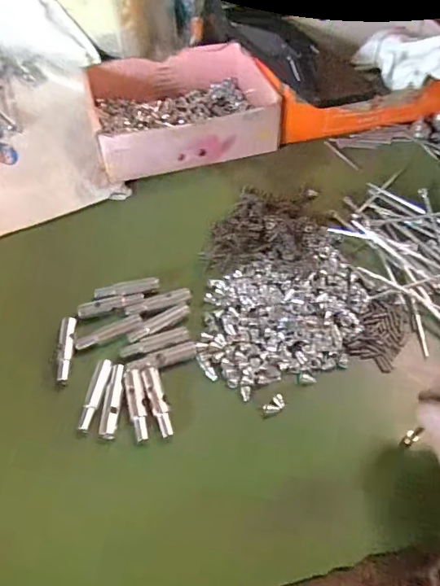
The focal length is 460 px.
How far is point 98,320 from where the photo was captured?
1.161 ft

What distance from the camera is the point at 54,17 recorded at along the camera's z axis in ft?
1.783

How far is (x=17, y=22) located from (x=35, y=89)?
94 mm

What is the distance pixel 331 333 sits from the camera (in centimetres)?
34.0

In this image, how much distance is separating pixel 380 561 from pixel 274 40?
51.4cm

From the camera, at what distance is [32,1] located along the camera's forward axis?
0.535m

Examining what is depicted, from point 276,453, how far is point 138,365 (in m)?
0.113

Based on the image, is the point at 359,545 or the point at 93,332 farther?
the point at 93,332

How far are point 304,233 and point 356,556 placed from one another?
0.234 metres

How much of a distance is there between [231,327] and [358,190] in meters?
0.187

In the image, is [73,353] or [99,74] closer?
[73,353]

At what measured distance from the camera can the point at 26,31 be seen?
0.561 metres

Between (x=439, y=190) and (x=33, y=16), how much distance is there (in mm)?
501

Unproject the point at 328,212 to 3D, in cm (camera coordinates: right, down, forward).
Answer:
(9.7, -7.2, 40.9)

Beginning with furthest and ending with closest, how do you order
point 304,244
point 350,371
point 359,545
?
point 304,244 > point 350,371 > point 359,545

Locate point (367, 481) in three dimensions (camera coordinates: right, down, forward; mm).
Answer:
(93, 119, 288)

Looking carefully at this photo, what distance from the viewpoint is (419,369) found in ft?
1.071

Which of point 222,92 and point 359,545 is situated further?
point 222,92

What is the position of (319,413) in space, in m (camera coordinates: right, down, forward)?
(0.068, 0.082, 0.314)

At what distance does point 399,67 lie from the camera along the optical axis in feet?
1.489

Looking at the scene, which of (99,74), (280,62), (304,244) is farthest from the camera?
(280,62)

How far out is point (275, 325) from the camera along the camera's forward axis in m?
0.347

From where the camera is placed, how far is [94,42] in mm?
558
